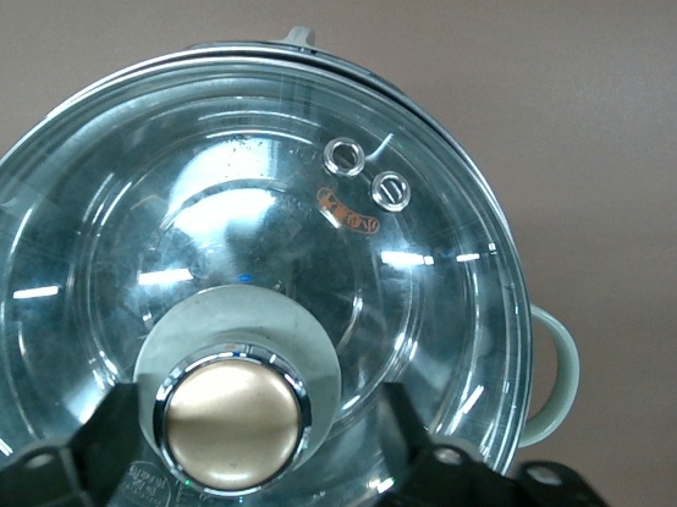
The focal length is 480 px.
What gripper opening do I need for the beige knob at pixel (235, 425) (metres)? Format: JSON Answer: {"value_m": 0.038}
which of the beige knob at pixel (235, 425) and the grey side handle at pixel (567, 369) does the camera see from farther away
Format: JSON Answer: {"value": "grey side handle"}
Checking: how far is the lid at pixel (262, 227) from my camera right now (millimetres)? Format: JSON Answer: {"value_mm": 192}
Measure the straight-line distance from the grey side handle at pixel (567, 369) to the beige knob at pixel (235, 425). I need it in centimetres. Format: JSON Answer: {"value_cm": 17.2}
